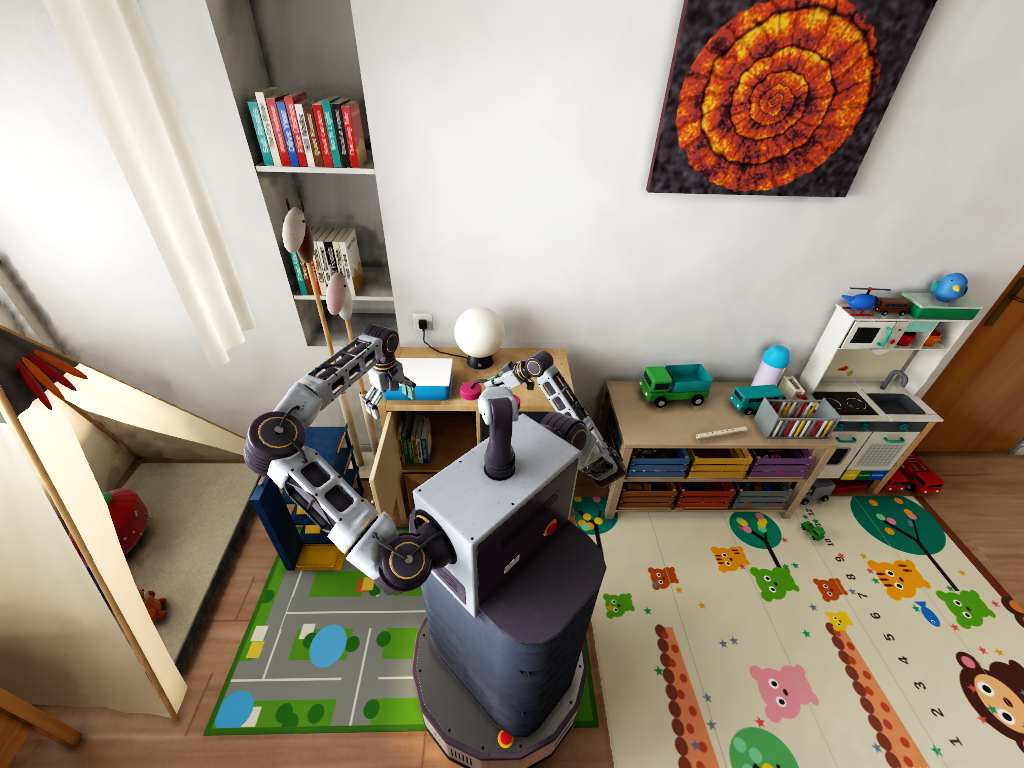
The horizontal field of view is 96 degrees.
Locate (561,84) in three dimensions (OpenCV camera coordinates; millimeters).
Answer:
(165, -996, 1527)

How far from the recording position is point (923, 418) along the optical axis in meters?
2.12

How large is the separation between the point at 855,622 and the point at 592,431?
1521 mm

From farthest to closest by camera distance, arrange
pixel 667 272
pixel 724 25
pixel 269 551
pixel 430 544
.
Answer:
pixel 269 551
pixel 667 272
pixel 724 25
pixel 430 544

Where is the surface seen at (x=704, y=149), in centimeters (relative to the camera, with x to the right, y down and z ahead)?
(68.2, -83.1, 162.8)

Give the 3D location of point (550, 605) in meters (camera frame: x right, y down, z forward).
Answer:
(0.086, 0.492, 1.021)

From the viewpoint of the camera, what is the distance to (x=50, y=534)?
1438 millimetres

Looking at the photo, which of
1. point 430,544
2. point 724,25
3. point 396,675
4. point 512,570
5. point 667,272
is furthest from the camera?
point 667,272

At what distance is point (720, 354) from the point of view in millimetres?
2231

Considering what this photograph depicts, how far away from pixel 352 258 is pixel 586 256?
0.99m

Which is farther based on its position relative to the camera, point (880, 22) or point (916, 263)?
point (916, 263)

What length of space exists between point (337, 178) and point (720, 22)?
1.52 metres

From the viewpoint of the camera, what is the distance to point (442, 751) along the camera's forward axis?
148.8 cm

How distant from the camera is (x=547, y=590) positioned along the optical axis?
1.05m

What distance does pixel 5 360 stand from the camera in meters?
1.38

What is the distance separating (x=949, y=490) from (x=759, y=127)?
2.31 meters

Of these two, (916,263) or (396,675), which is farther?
(916,263)

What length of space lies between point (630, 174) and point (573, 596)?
57.40 inches

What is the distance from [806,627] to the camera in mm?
1904

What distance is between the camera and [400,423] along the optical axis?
1.97 meters

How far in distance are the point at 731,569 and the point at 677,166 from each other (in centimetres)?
173.9

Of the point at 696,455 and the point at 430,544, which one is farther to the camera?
the point at 696,455

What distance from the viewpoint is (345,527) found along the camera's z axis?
0.87 m
